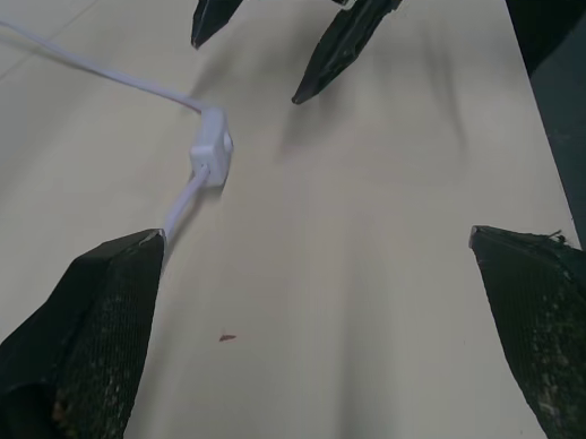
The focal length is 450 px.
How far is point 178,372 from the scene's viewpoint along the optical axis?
0.176 meters

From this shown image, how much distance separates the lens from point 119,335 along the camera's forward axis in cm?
7.4

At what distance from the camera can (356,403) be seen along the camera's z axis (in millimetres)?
174

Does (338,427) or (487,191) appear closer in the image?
(338,427)

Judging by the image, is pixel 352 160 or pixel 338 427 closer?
pixel 338 427

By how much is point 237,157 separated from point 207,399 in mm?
138

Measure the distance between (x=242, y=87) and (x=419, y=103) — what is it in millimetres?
124

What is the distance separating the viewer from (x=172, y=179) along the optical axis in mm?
247

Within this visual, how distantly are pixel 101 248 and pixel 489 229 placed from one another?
0.262ft

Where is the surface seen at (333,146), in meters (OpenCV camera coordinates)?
(0.024, -0.045, 0.273)

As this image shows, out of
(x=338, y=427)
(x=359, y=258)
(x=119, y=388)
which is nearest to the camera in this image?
(x=119, y=388)

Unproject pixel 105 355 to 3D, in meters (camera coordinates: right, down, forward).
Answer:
(-0.029, 0.021, 0.069)

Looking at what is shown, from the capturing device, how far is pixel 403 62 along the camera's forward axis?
1.133ft

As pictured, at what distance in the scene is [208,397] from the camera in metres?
0.170

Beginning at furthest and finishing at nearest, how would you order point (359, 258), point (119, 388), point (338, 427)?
point (359, 258) → point (338, 427) → point (119, 388)

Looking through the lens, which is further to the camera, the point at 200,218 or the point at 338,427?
the point at 200,218

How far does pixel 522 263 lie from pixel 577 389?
23 mm

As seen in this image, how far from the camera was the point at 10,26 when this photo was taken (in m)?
0.359

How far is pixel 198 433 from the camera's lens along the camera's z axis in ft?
0.529

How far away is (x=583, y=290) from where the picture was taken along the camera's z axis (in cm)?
6.8

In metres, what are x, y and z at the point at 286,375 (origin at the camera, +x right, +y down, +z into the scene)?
(-0.003, 0.061, 0.179)

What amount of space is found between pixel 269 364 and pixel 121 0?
38.3 centimetres

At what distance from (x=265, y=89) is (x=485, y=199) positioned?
0.162m
